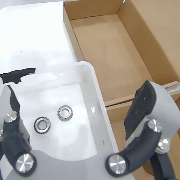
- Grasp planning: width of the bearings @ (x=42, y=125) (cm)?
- 3.7 cm
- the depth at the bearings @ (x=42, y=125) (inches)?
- 11.1 in
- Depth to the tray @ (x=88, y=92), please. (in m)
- 0.288 m
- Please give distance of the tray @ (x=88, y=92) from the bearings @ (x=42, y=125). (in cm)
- 13.0 cm
